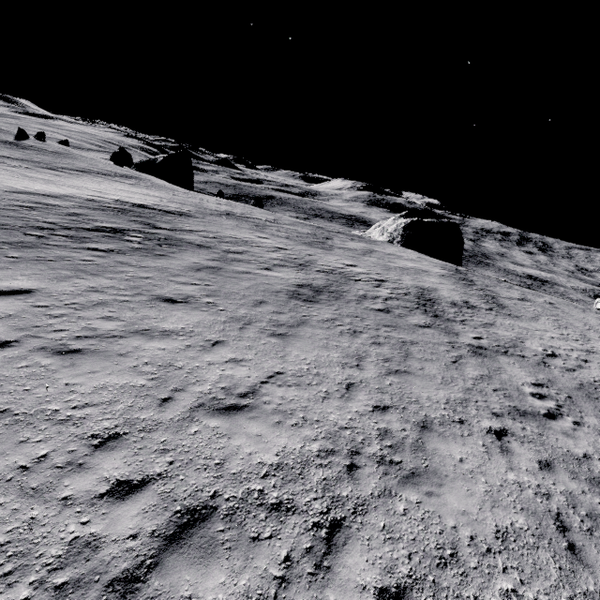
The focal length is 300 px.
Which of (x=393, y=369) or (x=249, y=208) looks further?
(x=249, y=208)

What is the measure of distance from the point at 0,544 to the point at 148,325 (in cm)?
594

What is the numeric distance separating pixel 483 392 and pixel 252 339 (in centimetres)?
791

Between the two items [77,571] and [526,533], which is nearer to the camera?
[77,571]

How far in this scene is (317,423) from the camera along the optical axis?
690 cm

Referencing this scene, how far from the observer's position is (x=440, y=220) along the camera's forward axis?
47.2 meters

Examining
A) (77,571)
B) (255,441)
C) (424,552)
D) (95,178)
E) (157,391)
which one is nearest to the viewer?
(77,571)

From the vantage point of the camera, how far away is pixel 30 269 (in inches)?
421

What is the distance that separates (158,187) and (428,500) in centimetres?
4194

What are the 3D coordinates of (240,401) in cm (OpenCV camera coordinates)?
(-139, 237, 698)

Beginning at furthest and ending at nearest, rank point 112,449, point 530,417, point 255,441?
point 530,417 > point 255,441 > point 112,449

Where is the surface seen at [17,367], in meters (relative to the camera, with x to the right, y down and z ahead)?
(-6.01, 1.45, 6.38)

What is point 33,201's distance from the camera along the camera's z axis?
18.9 m

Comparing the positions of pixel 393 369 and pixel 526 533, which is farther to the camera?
pixel 393 369

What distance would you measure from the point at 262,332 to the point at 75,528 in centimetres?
689

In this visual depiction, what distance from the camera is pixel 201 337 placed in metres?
9.16

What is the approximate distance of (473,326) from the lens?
54.4 ft

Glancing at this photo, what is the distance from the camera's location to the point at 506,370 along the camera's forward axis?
12164 millimetres

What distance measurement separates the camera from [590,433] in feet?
30.2

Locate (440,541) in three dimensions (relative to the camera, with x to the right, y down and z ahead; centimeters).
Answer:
(233, 401, 499)

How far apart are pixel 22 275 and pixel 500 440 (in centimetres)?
1555

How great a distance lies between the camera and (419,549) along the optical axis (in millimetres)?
4785

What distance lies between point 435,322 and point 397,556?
1276cm
